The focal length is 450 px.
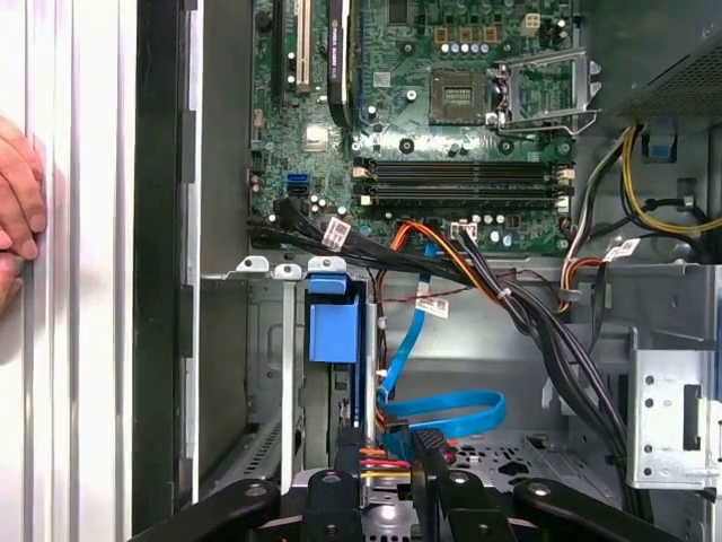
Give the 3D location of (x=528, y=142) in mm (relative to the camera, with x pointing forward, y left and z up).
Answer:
(339, -129, 101)

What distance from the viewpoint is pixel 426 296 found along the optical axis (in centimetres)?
29.3

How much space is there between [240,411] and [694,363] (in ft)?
0.897

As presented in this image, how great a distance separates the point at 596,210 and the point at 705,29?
14.9 cm

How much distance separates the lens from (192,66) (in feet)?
0.643

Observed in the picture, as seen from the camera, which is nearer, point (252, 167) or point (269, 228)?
point (269, 228)

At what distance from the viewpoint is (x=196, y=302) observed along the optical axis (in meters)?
0.197

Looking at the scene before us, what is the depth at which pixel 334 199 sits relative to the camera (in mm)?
345

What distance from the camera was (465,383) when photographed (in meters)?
0.359

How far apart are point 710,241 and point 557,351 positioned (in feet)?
0.612

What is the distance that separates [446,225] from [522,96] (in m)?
0.115

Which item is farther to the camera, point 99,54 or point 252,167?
point 99,54

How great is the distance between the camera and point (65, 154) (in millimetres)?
374

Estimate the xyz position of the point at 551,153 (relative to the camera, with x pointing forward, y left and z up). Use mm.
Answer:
(338, -146, 93)

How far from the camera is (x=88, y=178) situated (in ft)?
1.226

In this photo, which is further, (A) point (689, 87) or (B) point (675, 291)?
(A) point (689, 87)

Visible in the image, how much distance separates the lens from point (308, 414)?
0.687 feet
